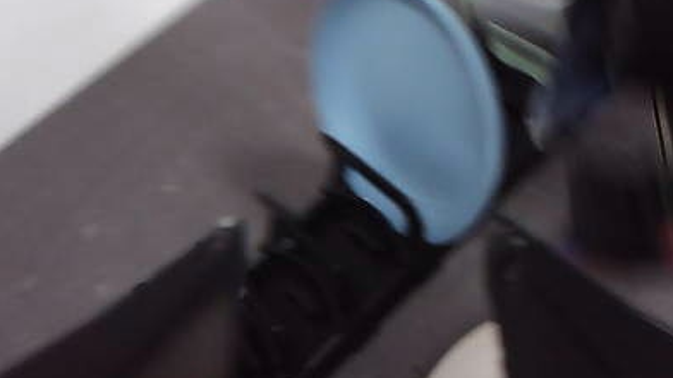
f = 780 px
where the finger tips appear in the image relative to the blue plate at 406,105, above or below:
below
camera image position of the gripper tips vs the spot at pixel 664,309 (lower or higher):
higher
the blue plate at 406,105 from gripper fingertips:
436 millimetres
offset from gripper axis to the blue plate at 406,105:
right by 29 millimetres and down by 140 millimetres
